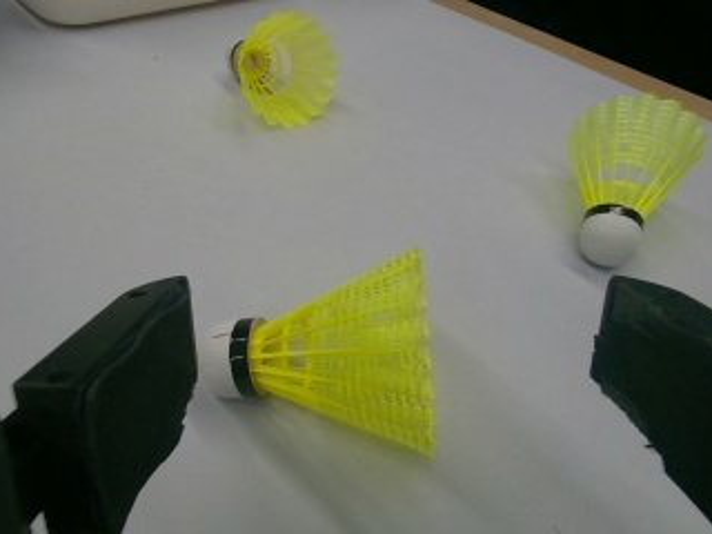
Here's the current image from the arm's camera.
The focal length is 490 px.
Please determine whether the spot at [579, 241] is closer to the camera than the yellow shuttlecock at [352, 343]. no
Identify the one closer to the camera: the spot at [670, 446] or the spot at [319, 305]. Of the spot at [319, 305] and the spot at [670, 446], the one nearer the lens is the spot at [670, 446].
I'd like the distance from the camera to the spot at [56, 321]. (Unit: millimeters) The depth of the spot at [56, 321] is 184 mm.
